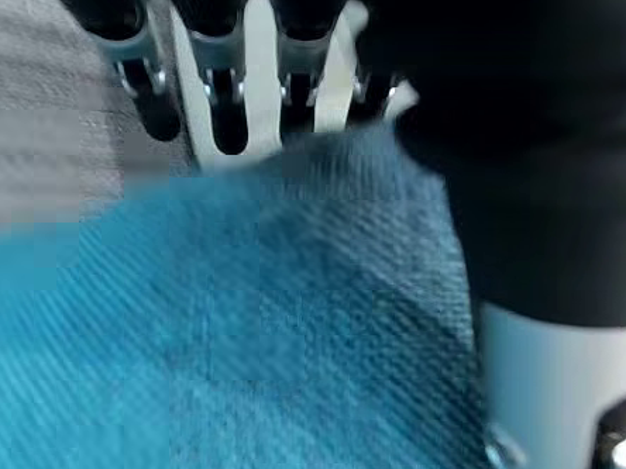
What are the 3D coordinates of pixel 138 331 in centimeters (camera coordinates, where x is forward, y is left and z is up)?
(9.4, 3.9, -2.2)

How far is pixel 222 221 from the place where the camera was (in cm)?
11.1

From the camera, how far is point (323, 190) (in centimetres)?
11.1

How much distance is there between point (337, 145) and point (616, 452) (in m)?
0.087

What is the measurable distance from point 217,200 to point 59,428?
64 mm

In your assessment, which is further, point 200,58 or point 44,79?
point 44,79

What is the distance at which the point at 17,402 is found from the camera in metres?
0.088

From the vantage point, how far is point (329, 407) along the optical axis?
0.262 feet

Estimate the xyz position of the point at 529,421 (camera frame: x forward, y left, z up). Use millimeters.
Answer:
(66, -32, -28)

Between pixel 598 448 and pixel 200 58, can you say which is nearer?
pixel 598 448

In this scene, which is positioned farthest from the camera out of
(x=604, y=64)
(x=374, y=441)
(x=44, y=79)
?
(x=44, y=79)

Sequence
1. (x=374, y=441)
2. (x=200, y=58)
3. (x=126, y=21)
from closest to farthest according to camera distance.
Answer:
(x=374, y=441) → (x=126, y=21) → (x=200, y=58)

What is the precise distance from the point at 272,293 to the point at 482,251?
47 millimetres

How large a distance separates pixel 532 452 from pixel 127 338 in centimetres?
8.0

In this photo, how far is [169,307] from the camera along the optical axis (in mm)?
97

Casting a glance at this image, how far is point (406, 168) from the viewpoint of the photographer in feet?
0.372

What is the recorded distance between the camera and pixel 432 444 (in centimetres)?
7.6

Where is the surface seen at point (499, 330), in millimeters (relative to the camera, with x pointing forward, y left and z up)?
(66, -27, -14)

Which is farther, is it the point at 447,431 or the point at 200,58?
the point at 200,58

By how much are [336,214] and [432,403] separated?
0.156ft

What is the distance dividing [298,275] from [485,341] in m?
0.043

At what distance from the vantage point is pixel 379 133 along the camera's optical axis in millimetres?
122

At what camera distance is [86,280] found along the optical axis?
0.343 ft
